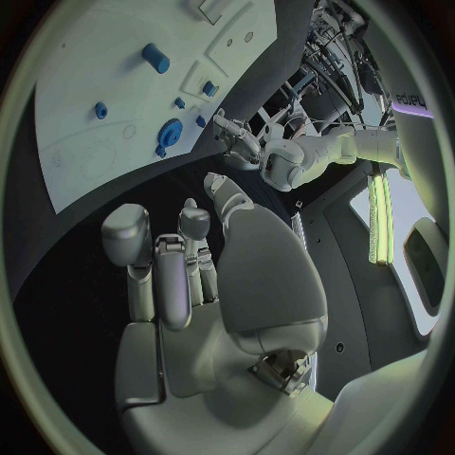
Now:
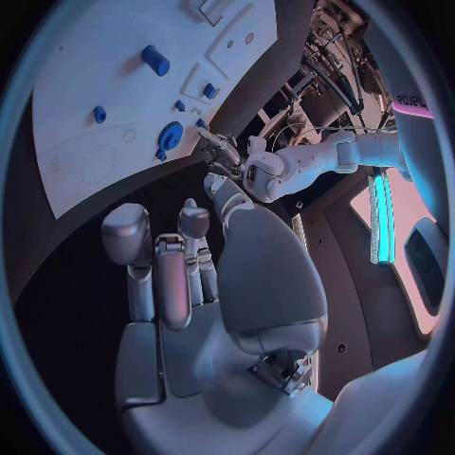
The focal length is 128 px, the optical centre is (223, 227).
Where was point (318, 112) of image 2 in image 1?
[319, 111]
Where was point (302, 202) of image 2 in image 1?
[302, 201]
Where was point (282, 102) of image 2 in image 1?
[283, 101]
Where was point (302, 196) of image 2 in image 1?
[303, 194]
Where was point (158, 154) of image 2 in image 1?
[158, 151]
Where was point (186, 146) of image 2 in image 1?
[185, 143]
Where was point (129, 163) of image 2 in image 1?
[129, 159]
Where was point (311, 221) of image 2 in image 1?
[310, 220]
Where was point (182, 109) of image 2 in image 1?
[182, 106]
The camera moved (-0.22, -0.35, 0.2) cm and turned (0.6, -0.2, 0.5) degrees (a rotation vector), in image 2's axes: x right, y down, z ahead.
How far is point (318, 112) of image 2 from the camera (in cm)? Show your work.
In image 1: (319, 111)
Lens distortion: too large to triangulate
Estimated depth ≈ 94.0 cm
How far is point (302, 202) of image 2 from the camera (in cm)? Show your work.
In image 1: (302, 201)
Lens distortion: too large to triangulate
Estimated depth ≈ 253.6 cm
